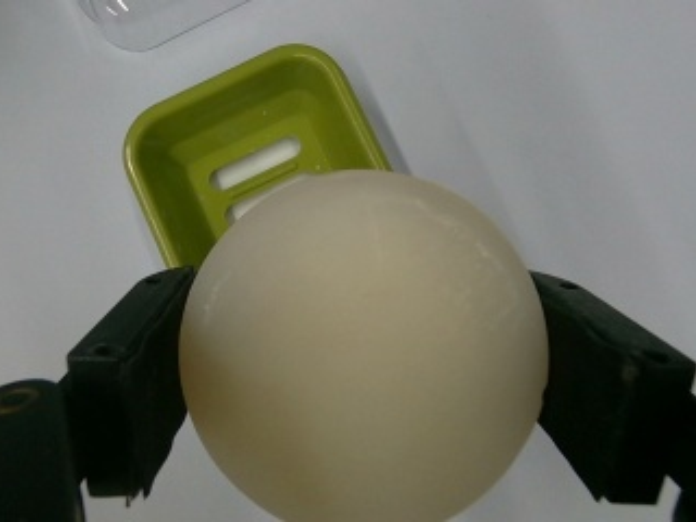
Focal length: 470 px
Question: Tell me the distance from the viewpoint to the dish near <253, 153>.
Answer: Close to 0.206 meters.

Question: I need to know which of the spot at pixel <655, 490> and the spot at pixel <105, 279> is farther from the camera.
Answer: The spot at pixel <105, 279> is the more distant one.

Question: I need to know which of the spot at pixel <51, 170> and the spot at pixel <242, 423> is farther from the camera.
Answer: The spot at pixel <51, 170> is the more distant one.

Question: Looking at this photo, what's the depth of the spot at pixel <188, 366>?
Answer: Approximately 0.079 meters.

Question: camera to the spot at pixel <322, 127> distance pls
Answer: About 0.201 meters from the camera.

Question: Say how far the dish near <253, 153> is from the spot at pixel <188, 366>.
Answer: I'd say 0.144 meters.

Question: What's the depth of the spot at pixel <164, 72> in this frame?
Answer: About 0.220 meters.

Question: Please determine how far apart the spot at pixel <51, 170> and the spot at pixel <655, 490> are.
Answer: About 0.247 meters apart.

